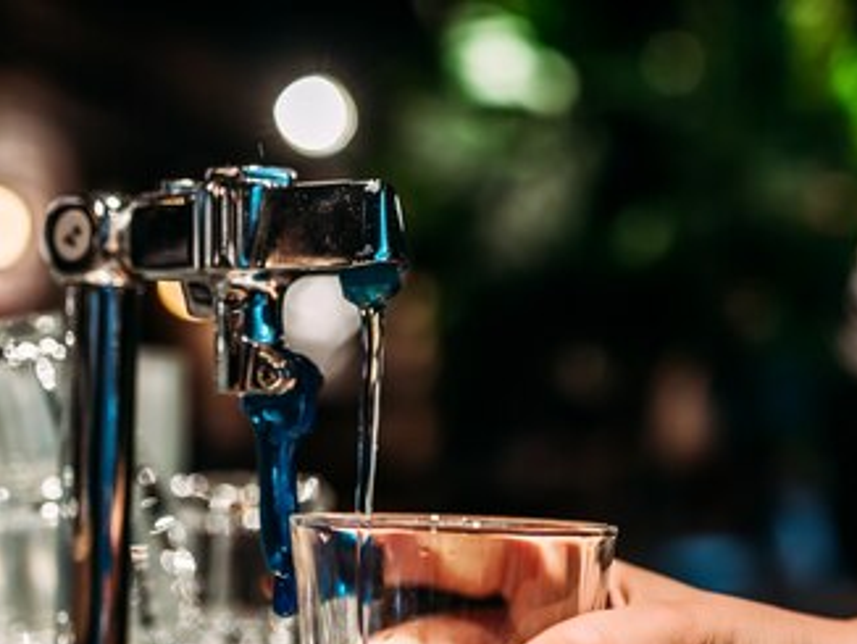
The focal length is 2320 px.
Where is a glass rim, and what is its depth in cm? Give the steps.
Position in the image: (450, 524)
Edge pixels: (290, 519), (616, 532)
Span in pixels = sqrt((616 - 290)^2 + (532 - 519)^2) = 326 px
Actual span ≈ 8.4 cm
Distance = focal length * actual span / span in pixels = 2320 * 8.4 / 326 = 59.8 cm
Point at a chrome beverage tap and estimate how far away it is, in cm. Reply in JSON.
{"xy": [274, 387], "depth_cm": 64.9}
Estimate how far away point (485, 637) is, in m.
0.600
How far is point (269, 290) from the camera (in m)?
0.650
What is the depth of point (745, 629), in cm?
64.9
